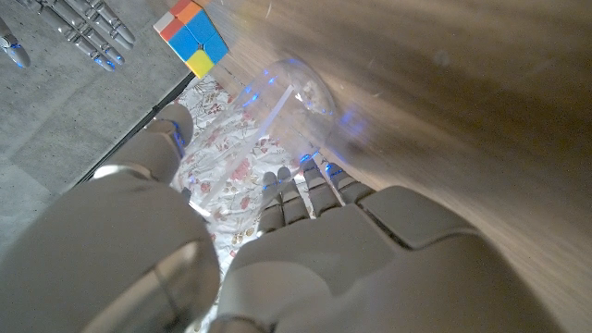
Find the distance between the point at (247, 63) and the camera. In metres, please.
~0.233 metres.
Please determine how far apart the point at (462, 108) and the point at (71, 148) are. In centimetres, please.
~123.3 centimetres.
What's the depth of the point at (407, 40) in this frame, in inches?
~2.5 inches.
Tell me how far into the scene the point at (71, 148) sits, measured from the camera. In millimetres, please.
~846 millimetres.
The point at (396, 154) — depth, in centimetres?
~11.8 centimetres.
